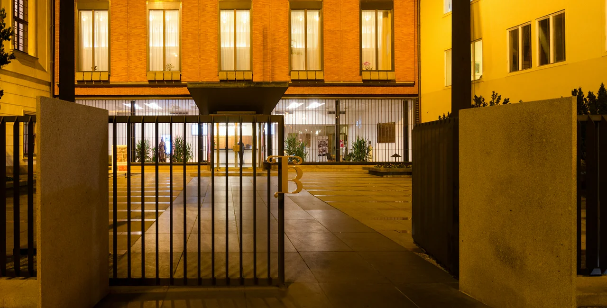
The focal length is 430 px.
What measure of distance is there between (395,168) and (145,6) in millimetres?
18218

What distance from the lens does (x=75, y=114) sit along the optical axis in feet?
13.5

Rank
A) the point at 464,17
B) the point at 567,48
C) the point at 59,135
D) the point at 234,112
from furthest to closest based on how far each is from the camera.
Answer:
the point at 234,112
the point at 567,48
the point at 464,17
the point at 59,135

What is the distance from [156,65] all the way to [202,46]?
127 inches

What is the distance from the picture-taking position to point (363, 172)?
26078 millimetres

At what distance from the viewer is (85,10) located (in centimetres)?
2714

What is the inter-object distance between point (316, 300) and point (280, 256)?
0.67 metres

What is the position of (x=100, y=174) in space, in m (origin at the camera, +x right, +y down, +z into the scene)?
(-2.21, 0.22, 4.71)

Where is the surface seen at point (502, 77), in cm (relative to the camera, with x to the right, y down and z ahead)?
(926, -358, 2009)

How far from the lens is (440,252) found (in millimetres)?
5680

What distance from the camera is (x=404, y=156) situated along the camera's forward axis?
28016 millimetres

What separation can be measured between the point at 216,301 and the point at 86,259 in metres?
1.38

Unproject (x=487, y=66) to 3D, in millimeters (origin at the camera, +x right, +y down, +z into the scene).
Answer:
(8958, -4277, 21047)

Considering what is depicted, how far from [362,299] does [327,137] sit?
23528 millimetres

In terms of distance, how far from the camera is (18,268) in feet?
16.1

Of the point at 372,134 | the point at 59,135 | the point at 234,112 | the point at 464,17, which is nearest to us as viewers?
the point at 59,135

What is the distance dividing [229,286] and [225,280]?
8 centimetres

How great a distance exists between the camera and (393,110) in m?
28.5

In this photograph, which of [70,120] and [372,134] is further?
[372,134]

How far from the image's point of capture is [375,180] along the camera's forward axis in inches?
792

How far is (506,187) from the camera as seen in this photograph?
4.19 meters

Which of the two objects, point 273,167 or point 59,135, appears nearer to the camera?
point 59,135

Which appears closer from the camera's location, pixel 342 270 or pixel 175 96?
pixel 342 270
